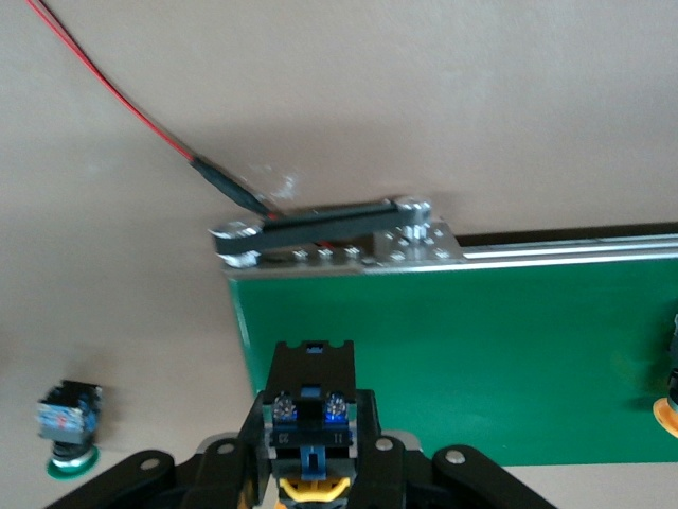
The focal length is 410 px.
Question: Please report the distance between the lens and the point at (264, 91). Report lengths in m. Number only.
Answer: 0.250

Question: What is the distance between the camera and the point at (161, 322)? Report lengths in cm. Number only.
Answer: 32.3

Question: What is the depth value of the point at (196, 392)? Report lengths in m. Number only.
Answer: 0.351

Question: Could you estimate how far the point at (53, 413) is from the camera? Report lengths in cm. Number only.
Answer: 32.8

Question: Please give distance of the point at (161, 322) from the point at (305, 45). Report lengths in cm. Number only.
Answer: 22.9

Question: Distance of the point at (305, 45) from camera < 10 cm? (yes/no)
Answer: no

